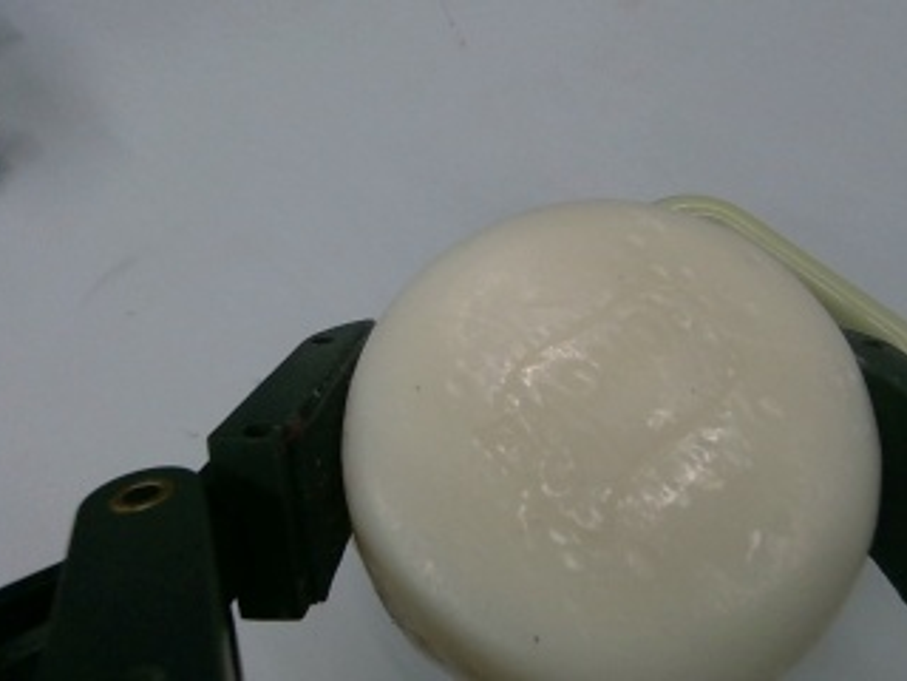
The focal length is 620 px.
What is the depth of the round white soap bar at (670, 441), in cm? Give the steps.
True size ~ 6.2 cm
Opposite edges: (344, 441), (874, 441)
Size in pixels = 874 - 344 = 530 px
Distance = focal length * true size / size in pixels = 620 * 6.2 / 530 = 7.3 cm
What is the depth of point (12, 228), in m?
0.211
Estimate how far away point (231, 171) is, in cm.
21.9
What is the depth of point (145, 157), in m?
0.224
